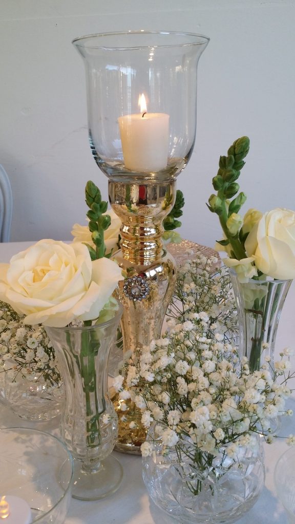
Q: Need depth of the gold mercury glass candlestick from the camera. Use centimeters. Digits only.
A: 64.3
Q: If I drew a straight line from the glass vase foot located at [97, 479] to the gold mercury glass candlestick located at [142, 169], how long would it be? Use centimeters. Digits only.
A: 26.6
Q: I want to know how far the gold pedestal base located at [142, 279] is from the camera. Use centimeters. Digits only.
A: 67.5
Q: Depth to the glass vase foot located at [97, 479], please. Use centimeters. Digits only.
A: 63.6
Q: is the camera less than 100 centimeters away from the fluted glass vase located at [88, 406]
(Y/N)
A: Y
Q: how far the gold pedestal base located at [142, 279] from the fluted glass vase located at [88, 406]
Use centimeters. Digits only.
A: 12.6
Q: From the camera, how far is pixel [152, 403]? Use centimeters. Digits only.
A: 58.8
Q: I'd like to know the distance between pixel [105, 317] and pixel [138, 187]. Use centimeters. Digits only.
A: 12.2
